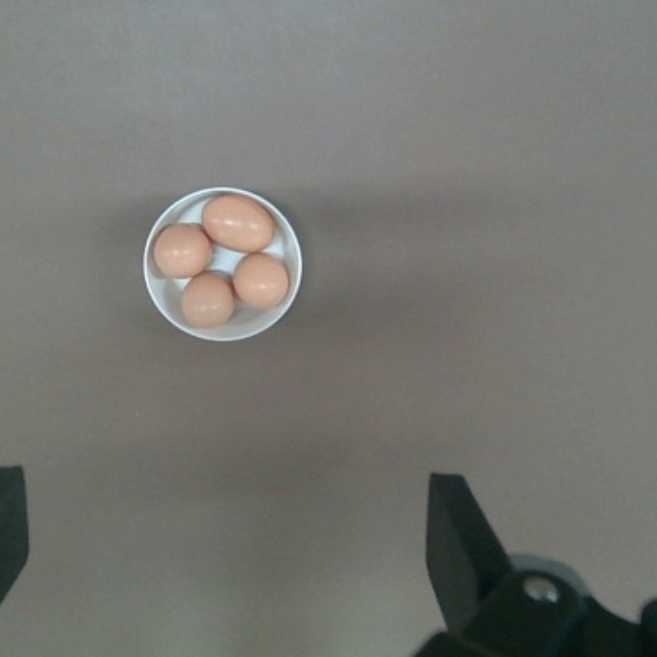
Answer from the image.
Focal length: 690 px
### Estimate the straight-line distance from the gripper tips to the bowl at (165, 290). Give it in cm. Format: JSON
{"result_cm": 37.9}

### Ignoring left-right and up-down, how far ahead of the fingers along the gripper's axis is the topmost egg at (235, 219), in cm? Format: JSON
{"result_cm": 35.7}

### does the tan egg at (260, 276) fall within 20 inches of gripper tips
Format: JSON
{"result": true}

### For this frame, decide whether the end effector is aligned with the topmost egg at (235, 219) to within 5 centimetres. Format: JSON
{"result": true}

